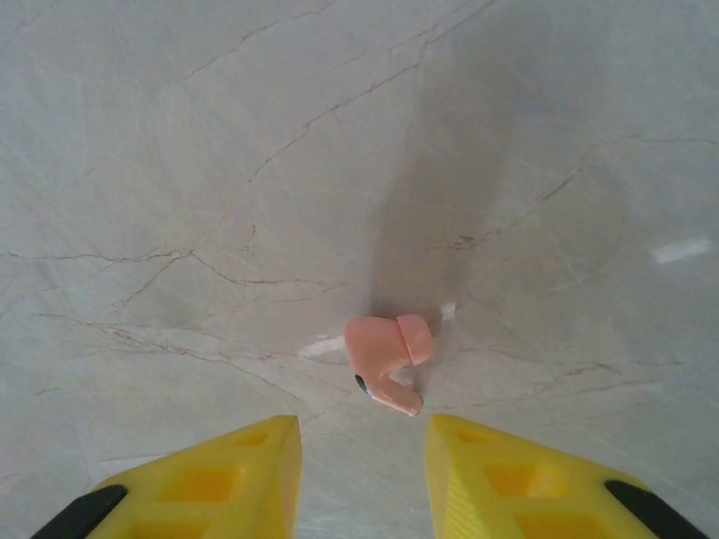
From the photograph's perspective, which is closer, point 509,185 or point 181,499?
point 181,499

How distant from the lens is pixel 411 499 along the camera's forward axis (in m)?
0.139

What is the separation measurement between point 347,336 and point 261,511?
0.188 feet

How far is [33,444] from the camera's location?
202mm

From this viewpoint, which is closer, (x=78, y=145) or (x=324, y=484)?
(x=78, y=145)

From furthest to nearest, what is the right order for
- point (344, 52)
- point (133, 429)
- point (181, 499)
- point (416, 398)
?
point (133, 429) > point (416, 398) > point (344, 52) > point (181, 499)

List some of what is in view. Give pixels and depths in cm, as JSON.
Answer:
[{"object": "worktop", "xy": [170, 168], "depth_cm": 11.9}]

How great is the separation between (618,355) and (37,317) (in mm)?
190

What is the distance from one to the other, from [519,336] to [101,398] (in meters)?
0.156

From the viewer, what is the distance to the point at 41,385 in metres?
0.181

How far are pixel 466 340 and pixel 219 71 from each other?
0.292 ft

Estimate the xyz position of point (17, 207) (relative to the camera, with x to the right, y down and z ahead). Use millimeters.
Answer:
(-111, -21, 143)

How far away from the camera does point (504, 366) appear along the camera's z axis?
11.1 cm

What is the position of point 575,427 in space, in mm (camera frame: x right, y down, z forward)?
(56, 40, 111)

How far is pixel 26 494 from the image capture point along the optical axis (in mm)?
224

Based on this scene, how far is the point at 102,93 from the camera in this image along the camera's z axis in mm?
116

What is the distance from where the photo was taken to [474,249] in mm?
102

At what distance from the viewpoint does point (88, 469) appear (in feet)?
0.640
